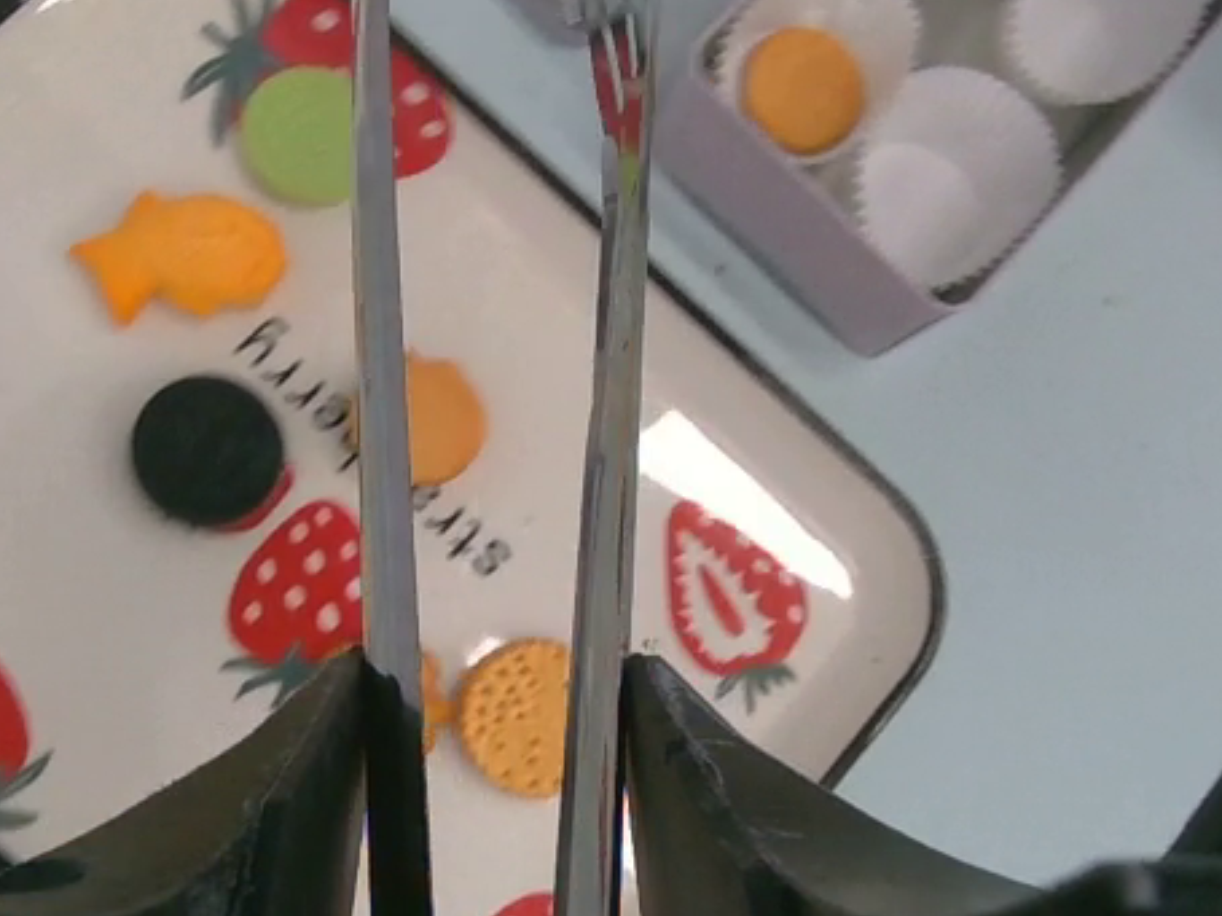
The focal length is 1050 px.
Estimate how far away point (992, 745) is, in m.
0.352
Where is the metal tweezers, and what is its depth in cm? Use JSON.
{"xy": [396, 726], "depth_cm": 13.6}
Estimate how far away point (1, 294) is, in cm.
31.9
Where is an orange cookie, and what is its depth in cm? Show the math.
Location: (801, 92)
Opposite edges: (759, 43), (848, 132)
Size in the image = √((848 - 759)² + (132 - 43)²) = 126 px
True size ≈ 4.1 cm
Depth = focal length · true size / size in the image = 1050 · 4.1 / 126 = 34.2 cm
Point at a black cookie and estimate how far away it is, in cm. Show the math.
Location: (205, 444)
Opposite edges: (132, 453), (283, 453)
Size in the image = 283 - 132 = 151 px
True size ≈ 4.4 cm
Depth = focal length · true size / size in the image = 1050 · 4.4 / 151 = 30.6 cm
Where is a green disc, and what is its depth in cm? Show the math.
Location: (294, 127)
Opposite edges: (295, 68), (295, 202)
Size in the image = 202 - 68 = 134 px
True size ≈ 4.4 cm
Depth = focal length · true size / size in the image = 1050 · 4.4 / 134 = 34.5 cm
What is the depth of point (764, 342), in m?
0.356
